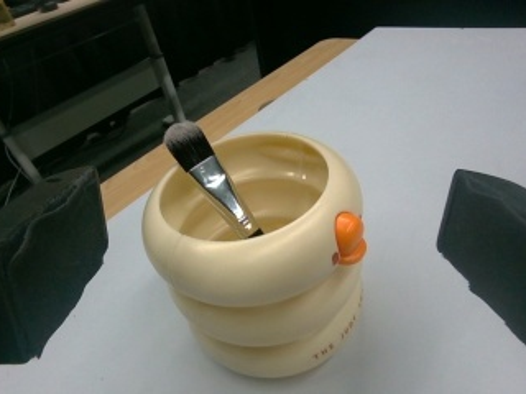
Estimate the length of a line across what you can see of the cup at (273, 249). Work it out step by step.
True size ≈ 9.6 cm
Opposite edges: (179, 307), (360, 197)
Size in the image = √((360 - 179)² + (307 - 197)²) = 212 px
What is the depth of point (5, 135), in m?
1.36
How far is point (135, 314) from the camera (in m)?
0.24
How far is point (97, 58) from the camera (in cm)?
159.5
